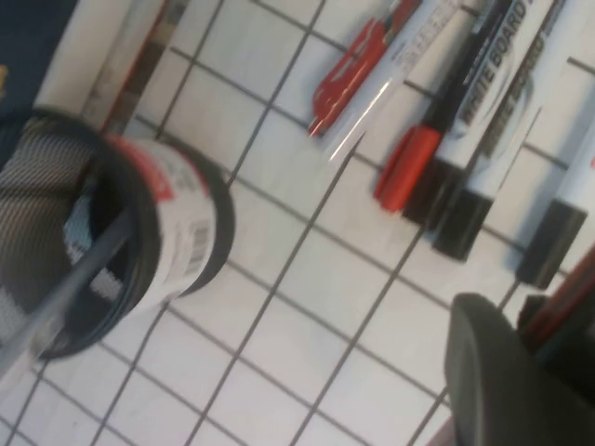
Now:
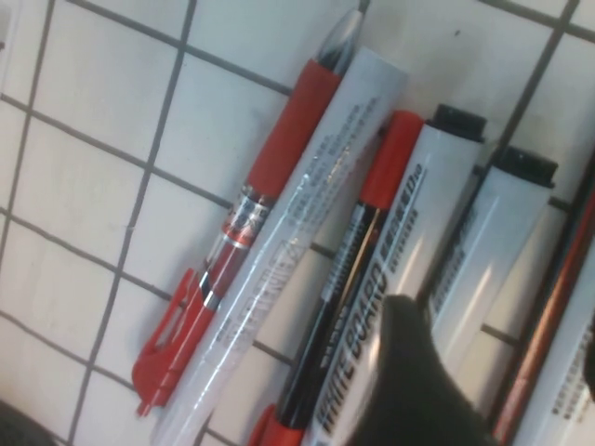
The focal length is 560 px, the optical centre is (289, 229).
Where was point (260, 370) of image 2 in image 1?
[408, 103]
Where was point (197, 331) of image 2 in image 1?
[374, 59]
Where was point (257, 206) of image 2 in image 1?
out of view
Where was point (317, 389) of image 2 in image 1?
[460, 97]
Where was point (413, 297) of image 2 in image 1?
[541, 25]
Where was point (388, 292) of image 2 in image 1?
[525, 17]
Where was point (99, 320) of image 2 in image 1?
[283, 69]
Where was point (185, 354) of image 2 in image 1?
[361, 78]
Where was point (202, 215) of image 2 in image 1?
out of view
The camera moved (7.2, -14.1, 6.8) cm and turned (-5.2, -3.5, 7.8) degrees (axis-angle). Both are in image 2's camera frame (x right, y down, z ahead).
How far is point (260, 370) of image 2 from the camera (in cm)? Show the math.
In image 1: (408, 103)
Lens distortion: small
Without the rotation = (408, 103) rotated by (5.2, 3.5, -7.8) degrees = (425, 28)
Parallax in y = 28 - 370 = -342 px
Pixels from centre = 28 - 229 = -201 px
Depth = (focal length * move down - pixels from centre * move ahead) / parallax = (560 * (-14.1) - (-201) * 6.8) / (-342) = (-7896 - (-1366.8)) / (-342) = -6529.2 / (-342) = 19.1 cm
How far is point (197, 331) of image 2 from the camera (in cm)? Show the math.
In image 1: (374, 59)
Lens distortion: small
Without the rotation = (374, 59) rotated by (5.2, 3.5, -7.8) degrees = (384, -13)
Parallax in y = -13 - 331 = -344 px
Pixels from centre = -13 - 229 = -242 px
Depth = (focal length * move down - pixels from centre * move ahead) / parallax = (560 * (-14.1) - (-242) * 6.8) / (-344) = (-7896 - (-1645.6)) / (-344) = -6250.4 / (-344) = 18.2 cm
